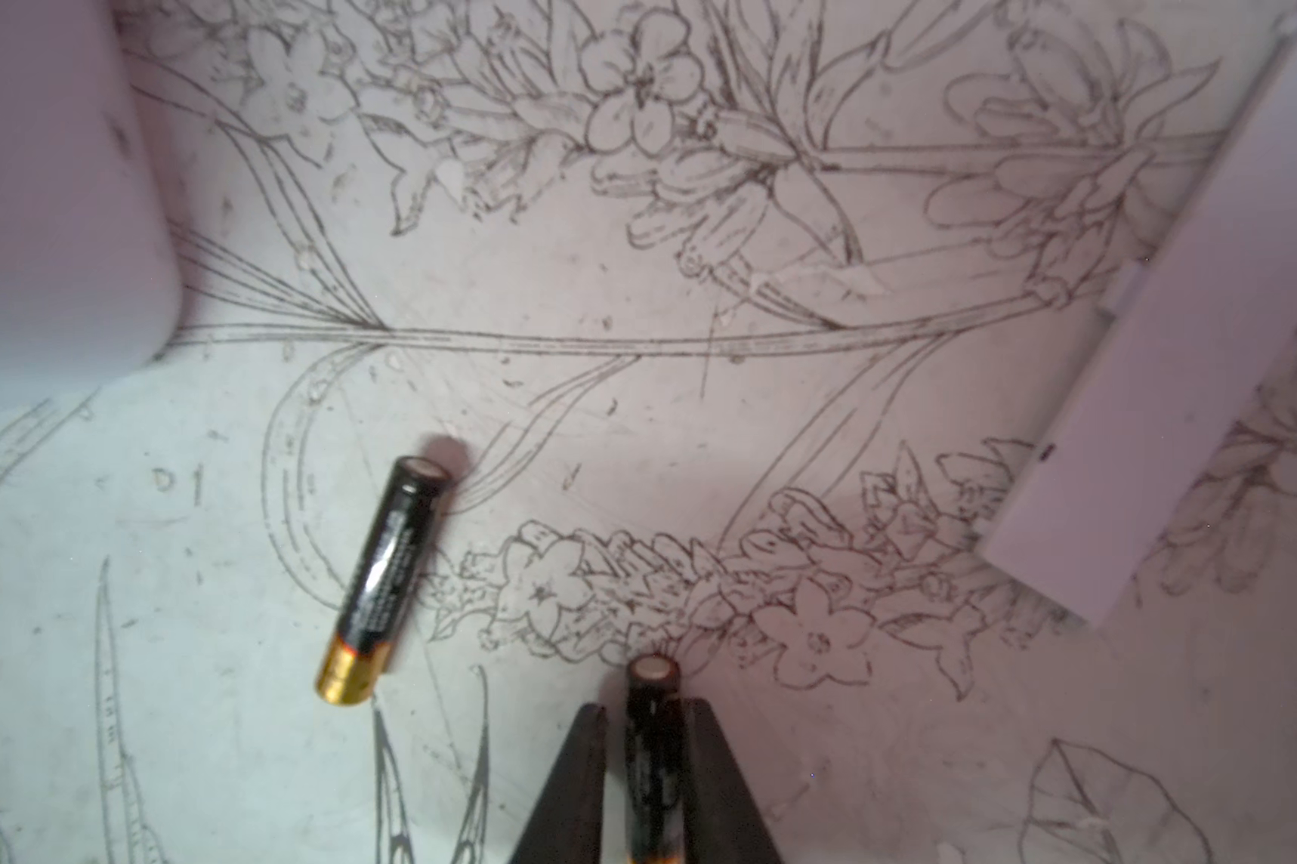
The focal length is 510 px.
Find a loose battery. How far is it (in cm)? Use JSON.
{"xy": [387, 581], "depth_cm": 9.0}
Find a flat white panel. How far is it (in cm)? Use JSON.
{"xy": [1200, 338], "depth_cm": 8.4}
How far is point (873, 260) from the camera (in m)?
0.087
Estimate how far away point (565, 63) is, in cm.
8.8
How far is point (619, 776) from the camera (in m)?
0.099
